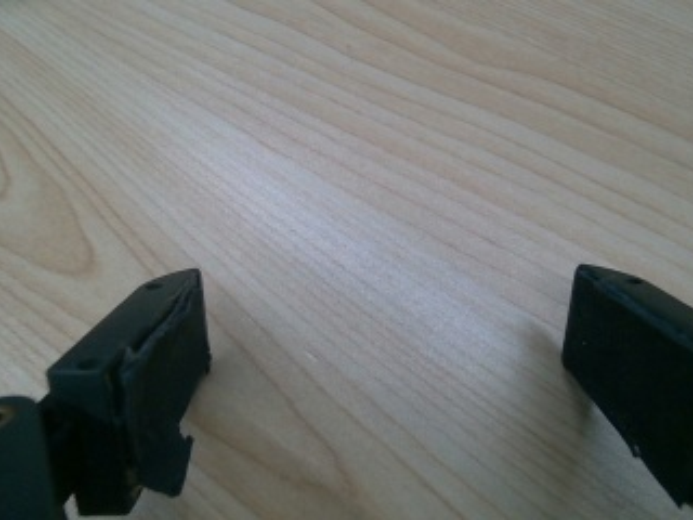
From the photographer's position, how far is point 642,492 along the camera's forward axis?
0.322 ft

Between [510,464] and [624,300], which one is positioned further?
[510,464]

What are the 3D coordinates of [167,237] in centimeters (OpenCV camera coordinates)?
(-4.9, -0.6, 12.8)

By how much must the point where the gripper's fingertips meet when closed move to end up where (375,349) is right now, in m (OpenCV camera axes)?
(-0.002, 0.015, 0.002)

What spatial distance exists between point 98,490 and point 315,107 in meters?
0.115

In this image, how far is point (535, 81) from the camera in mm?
150

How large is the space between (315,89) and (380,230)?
0.053 metres

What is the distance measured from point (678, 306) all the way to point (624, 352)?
0.011m

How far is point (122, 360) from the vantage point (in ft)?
0.205

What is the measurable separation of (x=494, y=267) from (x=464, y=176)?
0.094ft

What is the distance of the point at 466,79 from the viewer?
15.1 centimetres

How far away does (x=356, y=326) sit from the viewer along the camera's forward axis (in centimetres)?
11.7

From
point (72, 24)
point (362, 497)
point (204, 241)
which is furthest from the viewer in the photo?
point (72, 24)

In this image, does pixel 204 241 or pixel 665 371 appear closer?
pixel 665 371

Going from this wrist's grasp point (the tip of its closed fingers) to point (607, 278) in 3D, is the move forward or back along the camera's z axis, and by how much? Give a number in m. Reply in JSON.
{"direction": "back", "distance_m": 0.030}

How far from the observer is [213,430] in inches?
4.20

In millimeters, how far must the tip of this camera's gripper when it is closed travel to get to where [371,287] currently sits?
9

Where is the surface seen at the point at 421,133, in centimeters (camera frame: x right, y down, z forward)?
(2.2, -3.8, 14.1)

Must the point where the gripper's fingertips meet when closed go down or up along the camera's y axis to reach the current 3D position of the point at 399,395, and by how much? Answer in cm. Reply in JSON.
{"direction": "down", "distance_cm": 2.5}

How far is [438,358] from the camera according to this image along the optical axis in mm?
113

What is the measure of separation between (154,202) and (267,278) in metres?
0.041

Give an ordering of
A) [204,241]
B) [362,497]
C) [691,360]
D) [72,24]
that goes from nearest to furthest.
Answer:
1. [691,360]
2. [362,497]
3. [204,241]
4. [72,24]

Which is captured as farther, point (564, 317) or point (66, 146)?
point (66, 146)

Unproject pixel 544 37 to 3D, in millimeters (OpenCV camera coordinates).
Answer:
(68, -76, 160)

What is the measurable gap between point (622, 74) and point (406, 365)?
120mm

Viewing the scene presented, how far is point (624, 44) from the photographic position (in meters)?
0.158

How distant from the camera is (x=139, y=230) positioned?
12.9cm
